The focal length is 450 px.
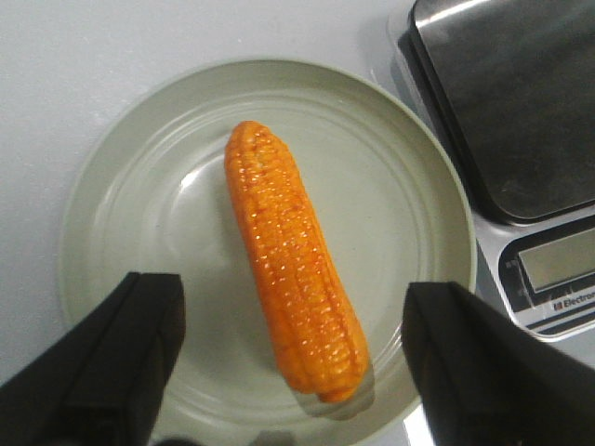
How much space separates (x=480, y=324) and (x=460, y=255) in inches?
5.77

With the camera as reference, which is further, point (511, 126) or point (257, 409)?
point (511, 126)

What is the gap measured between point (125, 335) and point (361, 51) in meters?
0.247

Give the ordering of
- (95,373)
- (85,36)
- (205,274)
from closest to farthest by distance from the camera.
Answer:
1. (95,373)
2. (205,274)
3. (85,36)

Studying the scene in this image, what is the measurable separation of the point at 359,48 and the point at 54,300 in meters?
0.226

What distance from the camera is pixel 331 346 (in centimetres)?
18.8

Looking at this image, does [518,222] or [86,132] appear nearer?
[518,222]

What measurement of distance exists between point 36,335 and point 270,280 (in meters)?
0.123

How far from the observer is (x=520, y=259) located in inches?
9.12

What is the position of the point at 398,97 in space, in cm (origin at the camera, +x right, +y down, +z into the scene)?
(6.2, -6.5, 28.1)

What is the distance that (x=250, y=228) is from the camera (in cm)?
20.4

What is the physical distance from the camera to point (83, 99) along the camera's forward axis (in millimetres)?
265

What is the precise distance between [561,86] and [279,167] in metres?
0.162

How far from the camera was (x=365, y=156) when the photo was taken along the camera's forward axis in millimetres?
258

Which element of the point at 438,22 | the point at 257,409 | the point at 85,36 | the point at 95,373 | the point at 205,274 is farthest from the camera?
the point at 85,36

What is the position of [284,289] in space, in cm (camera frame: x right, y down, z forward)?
(-0.6, 3.7, 19.5)

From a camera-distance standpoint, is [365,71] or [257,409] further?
[365,71]

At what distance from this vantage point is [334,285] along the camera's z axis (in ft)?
0.651

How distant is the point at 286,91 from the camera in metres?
0.261

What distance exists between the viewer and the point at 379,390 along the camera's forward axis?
0.705 feet

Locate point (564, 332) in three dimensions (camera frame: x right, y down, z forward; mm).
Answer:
(130, 63, 224)

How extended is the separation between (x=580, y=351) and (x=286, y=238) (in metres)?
0.174

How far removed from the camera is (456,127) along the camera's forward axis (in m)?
0.237
